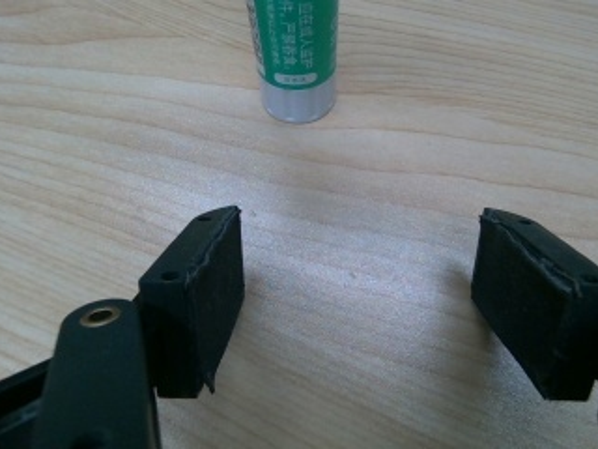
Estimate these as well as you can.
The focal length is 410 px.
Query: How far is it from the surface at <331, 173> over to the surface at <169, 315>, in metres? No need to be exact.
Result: 0.07 m
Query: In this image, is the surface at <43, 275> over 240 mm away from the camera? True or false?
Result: false
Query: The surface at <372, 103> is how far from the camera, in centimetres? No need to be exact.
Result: 14 cm
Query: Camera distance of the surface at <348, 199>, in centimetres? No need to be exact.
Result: 12 cm
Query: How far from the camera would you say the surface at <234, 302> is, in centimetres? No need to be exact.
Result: 9 cm
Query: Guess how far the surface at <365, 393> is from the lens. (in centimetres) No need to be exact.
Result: 9 cm
